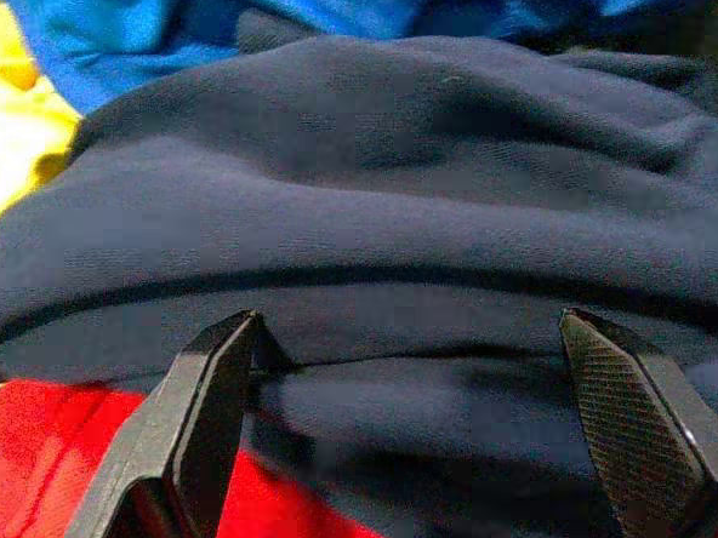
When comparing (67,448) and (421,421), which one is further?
(67,448)

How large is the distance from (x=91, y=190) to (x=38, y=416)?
0.074 meters

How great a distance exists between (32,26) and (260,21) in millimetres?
85

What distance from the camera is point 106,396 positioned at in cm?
14.5

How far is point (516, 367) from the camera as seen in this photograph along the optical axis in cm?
10.6

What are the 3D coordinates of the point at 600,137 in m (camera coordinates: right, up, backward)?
(0.054, 0.030, -0.111)

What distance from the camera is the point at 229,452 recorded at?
85mm

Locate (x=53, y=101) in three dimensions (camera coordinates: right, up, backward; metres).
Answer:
(-0.125, 0.069, -0.198)

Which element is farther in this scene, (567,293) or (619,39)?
(619,39)

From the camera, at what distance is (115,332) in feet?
0.402

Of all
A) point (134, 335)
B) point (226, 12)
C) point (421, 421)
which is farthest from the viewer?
point (226, 12)

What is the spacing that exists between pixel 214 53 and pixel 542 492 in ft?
0.523

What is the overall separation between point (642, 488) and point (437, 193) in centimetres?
6.8

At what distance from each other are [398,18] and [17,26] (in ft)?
0.449

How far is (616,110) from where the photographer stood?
0.120m

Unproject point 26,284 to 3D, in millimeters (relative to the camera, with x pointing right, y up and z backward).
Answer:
(-84, -4, -122)

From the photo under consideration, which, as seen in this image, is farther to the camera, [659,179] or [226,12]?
[226,12]

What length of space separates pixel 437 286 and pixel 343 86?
0.170 feet

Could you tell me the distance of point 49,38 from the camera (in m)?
0.167

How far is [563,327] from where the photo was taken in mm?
106

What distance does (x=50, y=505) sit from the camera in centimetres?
13.2

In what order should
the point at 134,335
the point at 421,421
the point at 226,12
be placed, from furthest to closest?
the point at 226,12, the point at 134,335, the point at 421,421

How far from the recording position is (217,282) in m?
0.111
